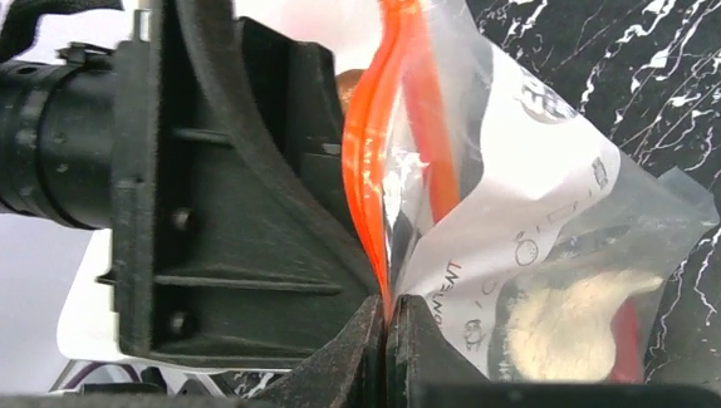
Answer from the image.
The zipper strip @ x=371, y=126 lies at roughly 0.135 meters from the camera.
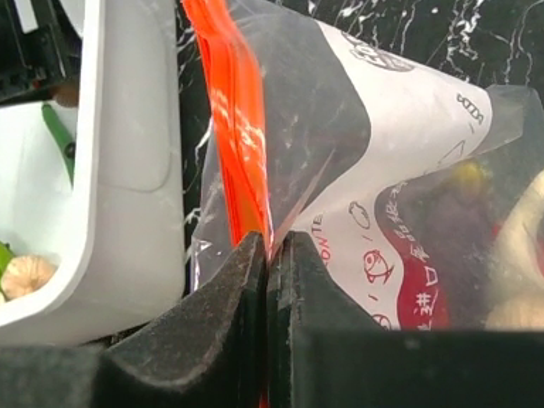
The surface at x=298, y=146 lies at roughly 0.145 meters from the camera.
